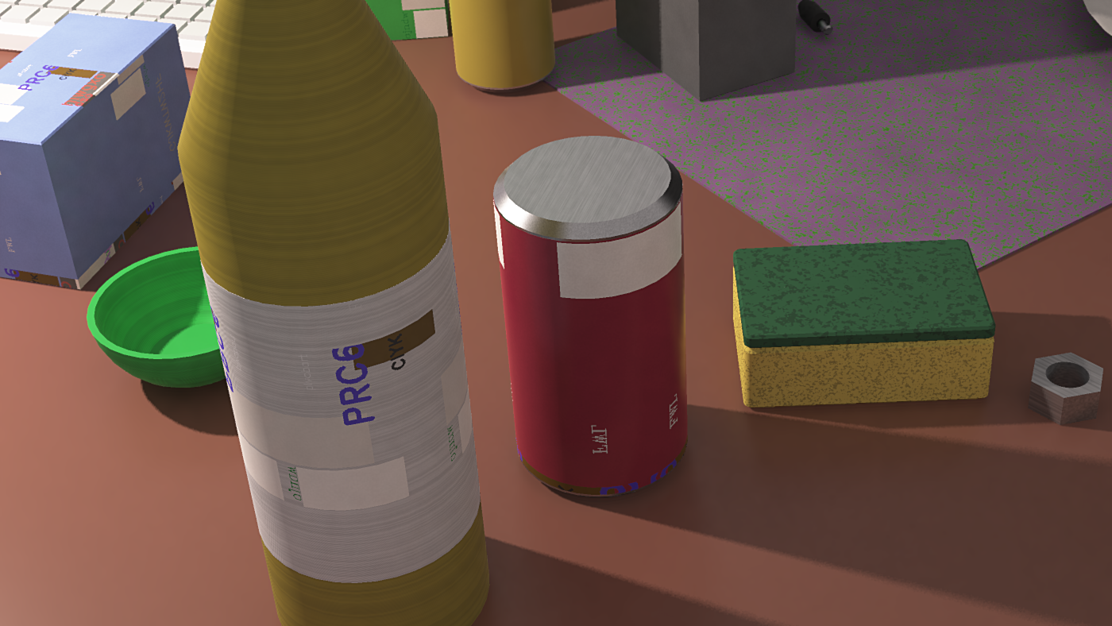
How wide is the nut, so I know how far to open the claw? Around 25 mm across.
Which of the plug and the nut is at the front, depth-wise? The nut, it seems.
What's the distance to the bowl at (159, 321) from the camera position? Depth: 740 mm.
